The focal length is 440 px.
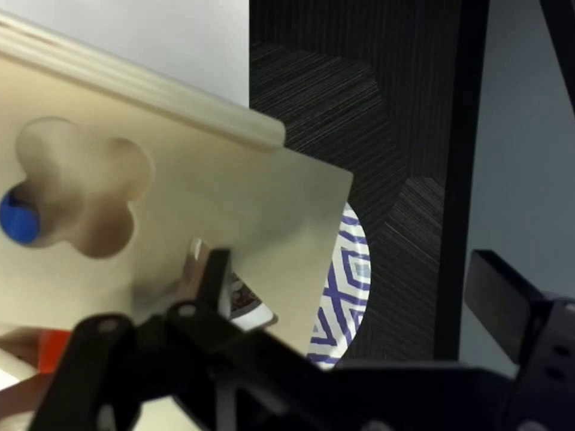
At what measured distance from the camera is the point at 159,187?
14.7 centimetres

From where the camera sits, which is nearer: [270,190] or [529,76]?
[270,190]

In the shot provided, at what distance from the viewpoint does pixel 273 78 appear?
48.86 inches

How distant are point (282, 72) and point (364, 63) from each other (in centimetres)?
29.0

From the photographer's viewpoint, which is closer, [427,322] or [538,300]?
[538,300]

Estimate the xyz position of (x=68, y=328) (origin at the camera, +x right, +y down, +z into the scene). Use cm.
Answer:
(-7.0, 3.6, 13.7)

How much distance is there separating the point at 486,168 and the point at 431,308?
0.53m

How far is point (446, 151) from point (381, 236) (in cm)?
39.6

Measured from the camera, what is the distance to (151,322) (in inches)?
4.55

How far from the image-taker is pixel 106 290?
5.57 inches

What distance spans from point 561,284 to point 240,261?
1381mm

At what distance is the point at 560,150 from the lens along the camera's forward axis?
1.29 metres

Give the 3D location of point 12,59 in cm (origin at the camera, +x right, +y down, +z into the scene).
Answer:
(-7.9, -4.5, 12.3)

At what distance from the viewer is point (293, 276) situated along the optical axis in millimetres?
175

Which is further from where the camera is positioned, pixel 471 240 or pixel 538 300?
pixel 471 240

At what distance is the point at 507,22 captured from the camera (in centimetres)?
143.8

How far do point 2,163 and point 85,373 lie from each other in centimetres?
7.3

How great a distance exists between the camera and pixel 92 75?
131 millimetres

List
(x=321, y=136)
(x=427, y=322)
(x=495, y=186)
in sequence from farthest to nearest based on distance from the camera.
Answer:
(x=427, y=322), (x=495, y=186), (x=321, y=136)

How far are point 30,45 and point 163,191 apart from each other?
0.187 feet

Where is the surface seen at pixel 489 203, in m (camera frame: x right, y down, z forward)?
(0.665, -0.040, 1.489)

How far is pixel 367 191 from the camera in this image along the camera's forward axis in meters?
1.44

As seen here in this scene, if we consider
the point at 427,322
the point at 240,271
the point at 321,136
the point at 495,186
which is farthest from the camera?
the point at 427,322
